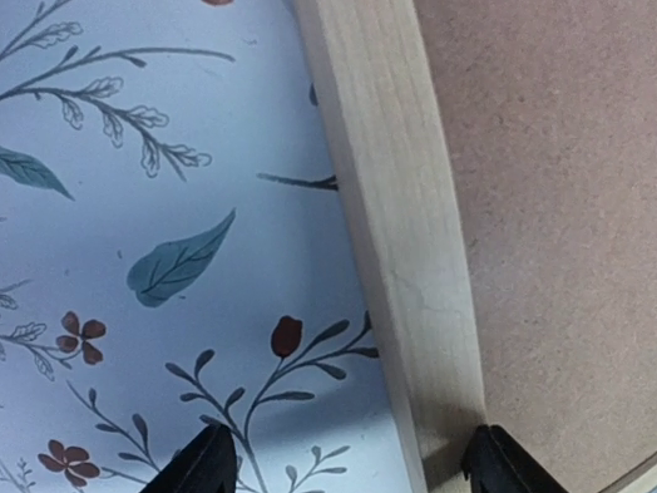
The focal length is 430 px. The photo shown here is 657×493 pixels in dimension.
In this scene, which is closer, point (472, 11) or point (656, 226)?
point (472, 11)

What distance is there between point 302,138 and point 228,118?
18mm

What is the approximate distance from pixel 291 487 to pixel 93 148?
0.110 m

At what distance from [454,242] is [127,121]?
76 millimetres

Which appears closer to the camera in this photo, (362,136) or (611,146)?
(362,136)

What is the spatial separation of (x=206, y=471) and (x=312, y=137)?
0.077m

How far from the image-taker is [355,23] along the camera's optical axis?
6.8 centimetres

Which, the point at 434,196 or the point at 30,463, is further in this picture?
the point at 30,463

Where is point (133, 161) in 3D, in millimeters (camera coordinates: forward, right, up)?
(91, -45, 19)

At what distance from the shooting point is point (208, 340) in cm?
10.3

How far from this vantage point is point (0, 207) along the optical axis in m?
0.086

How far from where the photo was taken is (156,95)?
88 millimetres

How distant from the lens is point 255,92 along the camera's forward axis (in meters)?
0.092

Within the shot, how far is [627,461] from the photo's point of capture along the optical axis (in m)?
0.121

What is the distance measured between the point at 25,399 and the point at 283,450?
7.8 centimetres

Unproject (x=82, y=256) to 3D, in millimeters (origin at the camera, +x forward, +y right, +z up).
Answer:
(93, -60, -3)

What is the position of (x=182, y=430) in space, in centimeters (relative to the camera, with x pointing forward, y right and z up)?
(10.8, -4.1, -5.1)

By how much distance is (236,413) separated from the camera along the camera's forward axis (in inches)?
4.29

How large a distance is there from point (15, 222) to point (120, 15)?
0.057 m

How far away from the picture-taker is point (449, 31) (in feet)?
0.266

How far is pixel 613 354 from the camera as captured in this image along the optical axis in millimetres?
108
